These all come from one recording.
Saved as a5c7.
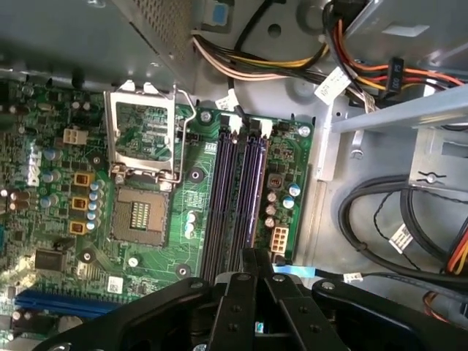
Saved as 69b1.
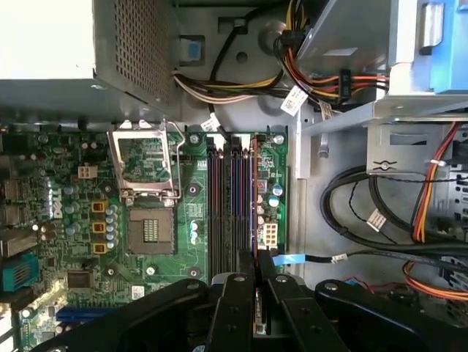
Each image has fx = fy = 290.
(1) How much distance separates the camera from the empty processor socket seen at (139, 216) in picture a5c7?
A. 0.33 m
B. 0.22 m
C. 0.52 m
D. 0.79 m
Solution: B. 0.22 m
